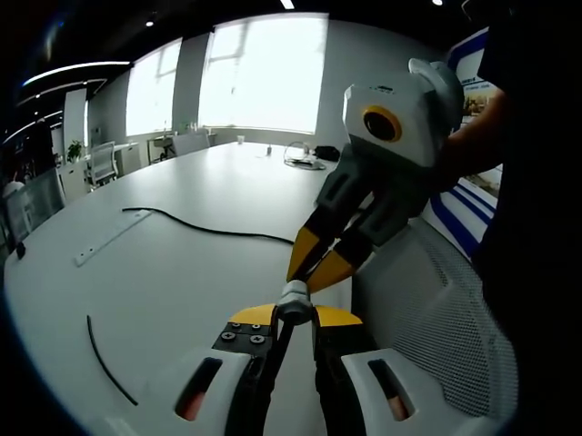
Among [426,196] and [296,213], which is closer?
[426,196]

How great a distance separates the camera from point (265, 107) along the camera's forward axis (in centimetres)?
230.8

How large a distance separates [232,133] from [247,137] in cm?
27.3

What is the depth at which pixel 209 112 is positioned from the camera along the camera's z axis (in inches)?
99.05

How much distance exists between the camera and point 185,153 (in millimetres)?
1352

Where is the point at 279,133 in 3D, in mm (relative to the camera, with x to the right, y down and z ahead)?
(-186, -1164, 2395)

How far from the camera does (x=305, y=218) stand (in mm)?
544

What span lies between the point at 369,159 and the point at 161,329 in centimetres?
33.6

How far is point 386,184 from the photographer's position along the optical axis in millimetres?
144

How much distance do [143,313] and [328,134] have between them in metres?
2.383

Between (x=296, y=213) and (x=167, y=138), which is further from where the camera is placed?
(x=167, y=138)

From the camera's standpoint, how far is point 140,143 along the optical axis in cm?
300.9

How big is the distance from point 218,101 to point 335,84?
1756 mm

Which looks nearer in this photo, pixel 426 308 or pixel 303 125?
pixel 426 308

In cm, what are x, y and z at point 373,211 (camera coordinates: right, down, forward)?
(6.1, -0.6, 13.8)

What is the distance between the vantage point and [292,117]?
229.0 centimetres

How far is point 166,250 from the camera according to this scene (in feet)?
1.147
